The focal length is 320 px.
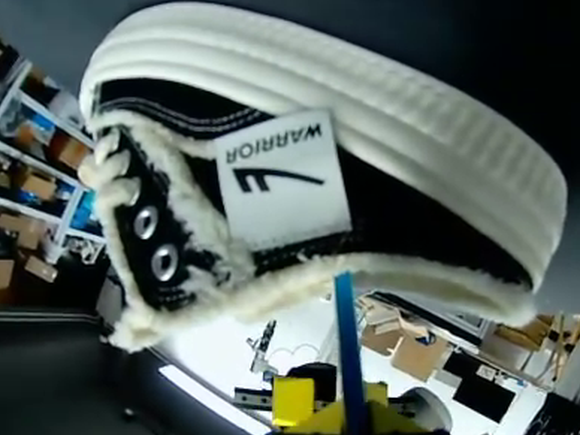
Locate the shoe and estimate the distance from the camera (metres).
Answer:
[347,94], 0.082 metres

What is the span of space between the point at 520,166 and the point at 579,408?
1738mm

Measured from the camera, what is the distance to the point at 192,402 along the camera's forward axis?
326.5 centimetres

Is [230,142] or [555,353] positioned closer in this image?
[230,142]

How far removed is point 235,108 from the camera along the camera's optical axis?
9.5cm

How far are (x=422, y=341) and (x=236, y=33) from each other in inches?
70.20

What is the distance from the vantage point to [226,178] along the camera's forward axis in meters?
0.090

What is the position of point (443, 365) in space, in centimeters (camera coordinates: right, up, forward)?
(147.6, -142.0, 254.6)

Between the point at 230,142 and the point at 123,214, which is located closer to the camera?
the point at 230,142

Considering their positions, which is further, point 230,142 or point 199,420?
point 199,420

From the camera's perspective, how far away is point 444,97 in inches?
2.93

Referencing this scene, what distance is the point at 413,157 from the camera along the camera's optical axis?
0.253 ft

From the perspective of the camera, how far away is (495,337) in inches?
96.17

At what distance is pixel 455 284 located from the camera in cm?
7.9

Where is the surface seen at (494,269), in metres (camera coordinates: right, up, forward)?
(0.057, -0.013, 0.074)

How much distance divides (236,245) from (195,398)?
3.957 m

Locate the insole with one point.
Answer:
(344, 335)

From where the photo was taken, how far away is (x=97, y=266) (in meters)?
3.774
